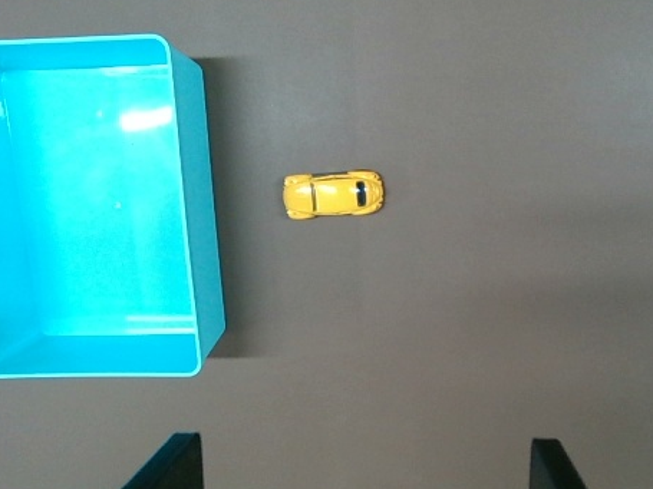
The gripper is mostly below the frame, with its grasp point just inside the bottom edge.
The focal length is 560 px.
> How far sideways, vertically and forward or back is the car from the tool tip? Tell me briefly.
Should be 0.061m to the left, 0.091m up and 0.421m forward.
